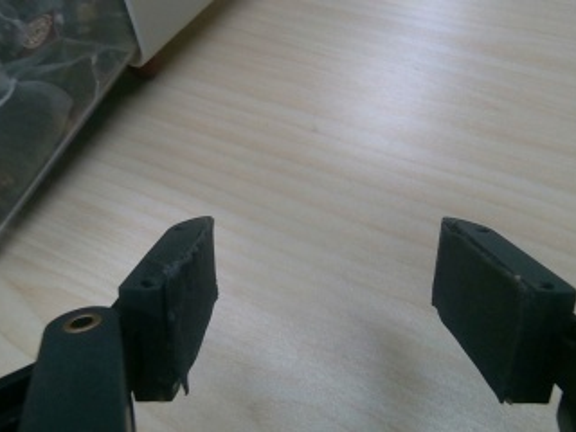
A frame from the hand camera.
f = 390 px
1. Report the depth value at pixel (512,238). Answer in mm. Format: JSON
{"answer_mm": 153}
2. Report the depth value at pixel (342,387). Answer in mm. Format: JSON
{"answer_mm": 123}
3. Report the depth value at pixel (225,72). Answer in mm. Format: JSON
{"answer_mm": 207}
